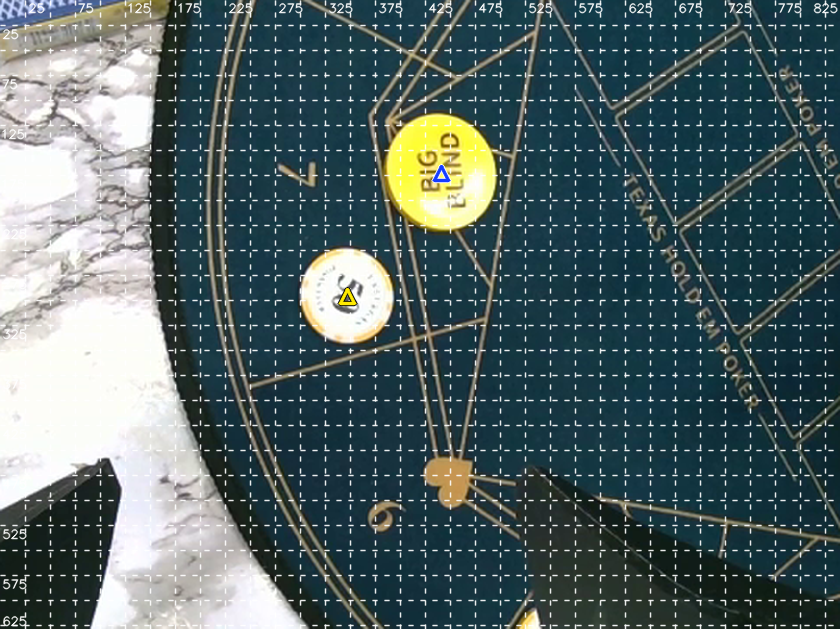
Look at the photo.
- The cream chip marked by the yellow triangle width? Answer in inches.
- Approx. 1.6 inches
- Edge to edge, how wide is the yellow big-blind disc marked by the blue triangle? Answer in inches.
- Approx. 2.0 inches
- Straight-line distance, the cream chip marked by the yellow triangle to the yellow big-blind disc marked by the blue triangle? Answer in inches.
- Approx. 2.7 inches
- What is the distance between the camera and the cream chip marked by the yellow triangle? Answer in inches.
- Approx. 11.4 inches
